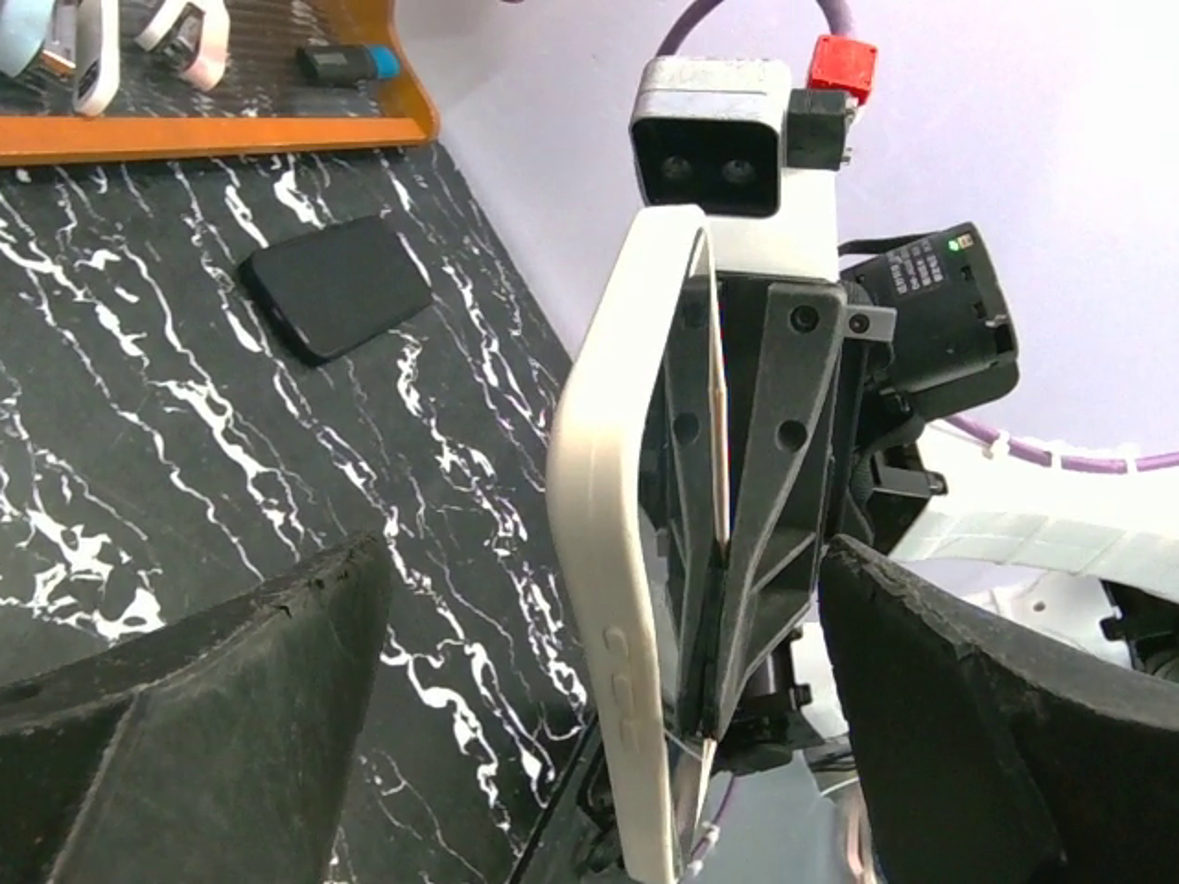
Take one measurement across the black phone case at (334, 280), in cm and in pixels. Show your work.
True size ≈ 7.7 cm
Edges: (310, 234), (366, 340)
Apparent size = √((366 - 310)² + (340 - 234)²) = 120 px
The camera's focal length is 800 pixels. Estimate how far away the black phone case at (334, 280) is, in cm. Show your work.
Distance = focal length × true size / apparent size = 800 × 7.7 / 120 = 51.3 cm
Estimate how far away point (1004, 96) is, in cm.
62.2
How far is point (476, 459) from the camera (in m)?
0.58
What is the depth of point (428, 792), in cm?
42.9
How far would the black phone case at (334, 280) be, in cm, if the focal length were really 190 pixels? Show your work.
Distance = focal length × true size / apparent size = 190 × 7.7 / 120 = 12.2 cm
